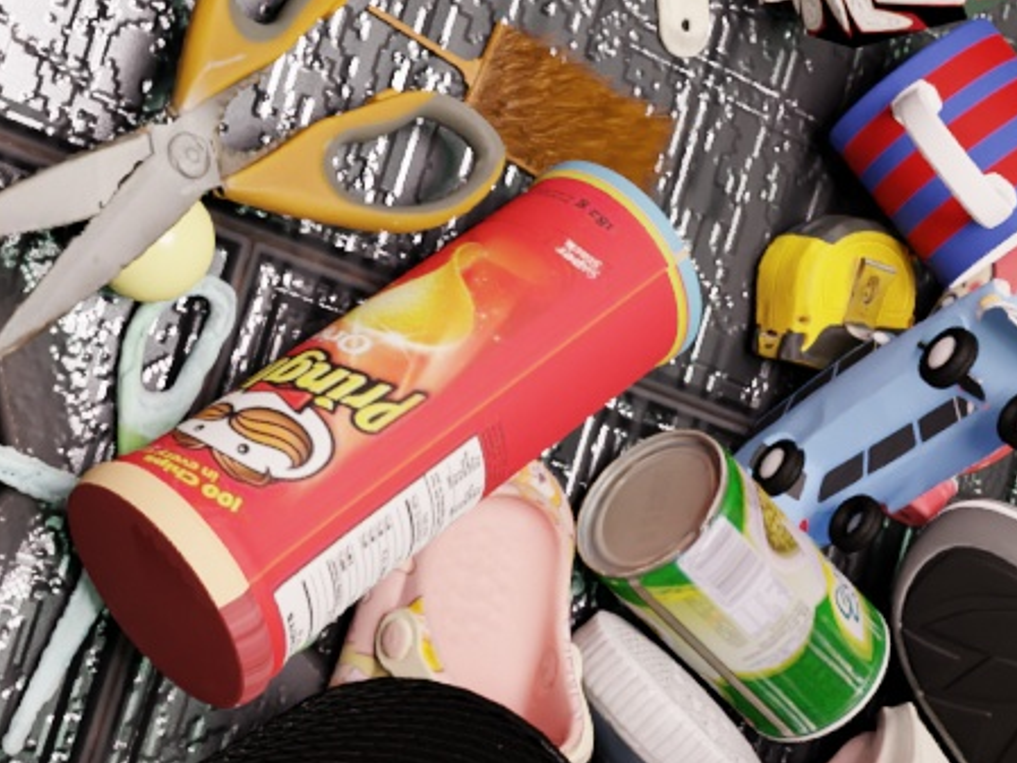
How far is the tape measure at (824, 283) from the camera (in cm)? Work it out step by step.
Edges: (753, 292), (917, 292)
Actual span across the line of sight ≈ 6.5 cm
Span in pixels = 917 − 753 = 164 px
Focal length ≈ 2080 px
Distance from the camera = focal length × actual span / span in pixels = 2080 × 6.5 / 164 = 82.4 cm
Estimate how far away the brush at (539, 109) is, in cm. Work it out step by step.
Edges: (368, 6), (655, 185)
Actual span across the line of sight ≈ 12.2 cm
Span in pixels = √((655 − 368)² + (185 − 6)²) = 338 px
Distance from the camera = focal length × actual span / span in pixels = 2080 × 12.2 / 338 = 75.1 cm
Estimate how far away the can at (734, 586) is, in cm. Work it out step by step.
Edges: (612, 460), (861, 712)
Actual span across the line of sight ≈ 13.4 cm
Span in pixels = √((861 − 612)² + (712 − 460)²) = 354 px
Distance from the camera = focal length × actual span / span in pixels = 2080 × 13.4 / 354 = 78.7 cm
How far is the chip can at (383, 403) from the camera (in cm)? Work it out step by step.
Edges: (116, 622), (686, 247)
Actual span across the line of sight ≈ 22.6 cm
Span in pixels = √((686 − 116)² + (622 − 247)²) = 682 px
Distance from the camera = focal length × actual span / span in pixels = 2080 × 22.6 / 682 = 68.9 cm
